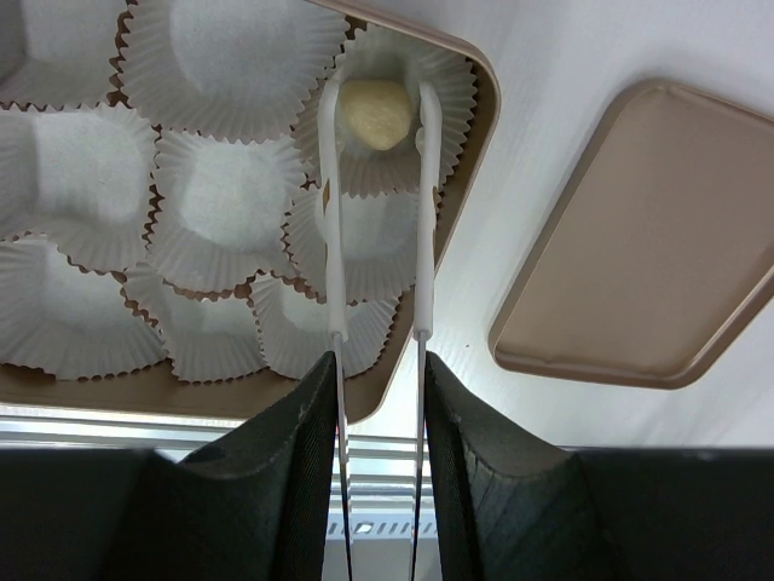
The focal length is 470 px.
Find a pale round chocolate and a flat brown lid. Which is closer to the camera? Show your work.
Pale round chocolate: at (375, 113), depth: about 19.8 cm
Flat brown lid: at (653, 242), depth: about 28.8 cm
Comparison: 19.8 < 28.8
Answer: pale round chocolate
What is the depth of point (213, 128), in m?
0.18
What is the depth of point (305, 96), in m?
0.18
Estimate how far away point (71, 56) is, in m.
0.18
